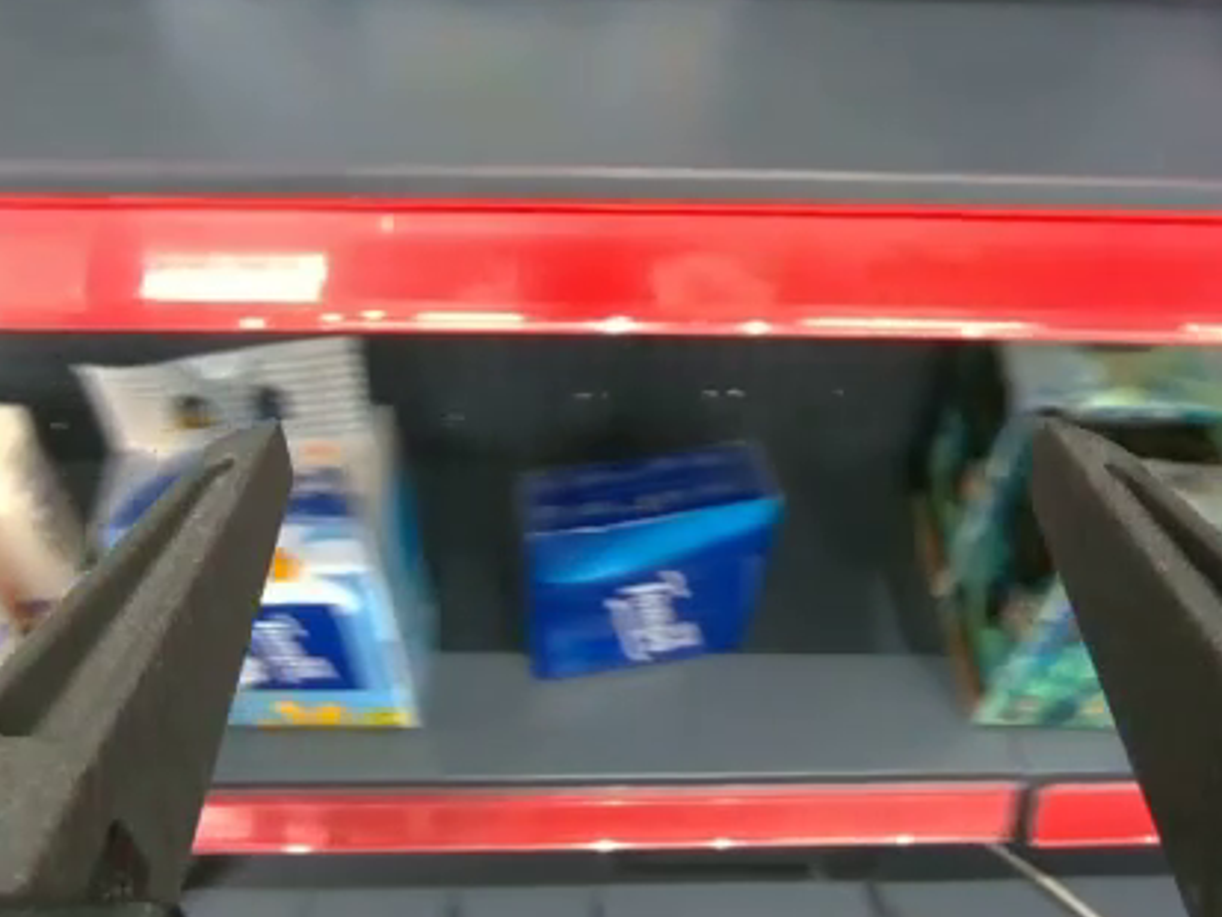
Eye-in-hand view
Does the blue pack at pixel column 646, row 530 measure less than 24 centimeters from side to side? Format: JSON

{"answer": true}

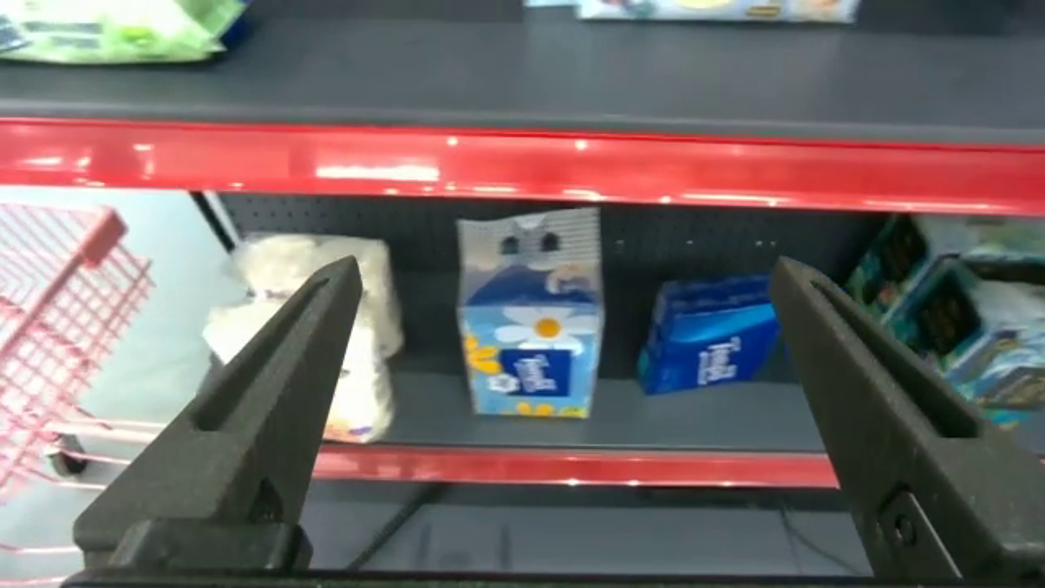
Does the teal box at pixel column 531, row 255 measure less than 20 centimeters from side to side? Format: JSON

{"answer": true}

